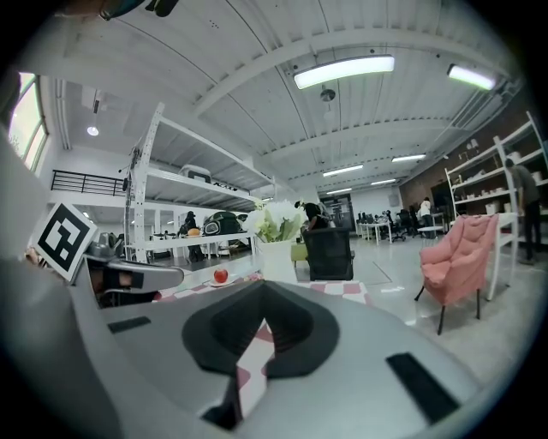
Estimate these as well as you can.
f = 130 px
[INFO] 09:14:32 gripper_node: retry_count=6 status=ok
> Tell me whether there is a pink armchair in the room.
Yes, there is a pink armchair on the right side of the room.
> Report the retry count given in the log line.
6 retries
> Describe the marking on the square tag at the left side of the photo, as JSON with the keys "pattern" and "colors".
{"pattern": "blocky square fiducial marker", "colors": ["black", "white"]}
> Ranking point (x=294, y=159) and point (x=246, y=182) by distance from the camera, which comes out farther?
Point (x=294, y=159) is the more distant one.
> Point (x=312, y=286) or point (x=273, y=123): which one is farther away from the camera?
Point (x=273, y=123) lies farther out.
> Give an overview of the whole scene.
A wide fisheye view shows a large, bright indoor workspace with a white ceiling, long lights and tall white shelving. In the foreground is part of a gripper, with a checked tablecloth, white flowers and a small red object beyond it. Chairs, desks and several people can be seen further back.
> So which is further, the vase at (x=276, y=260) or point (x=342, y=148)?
It would be point (x=342, y=148).
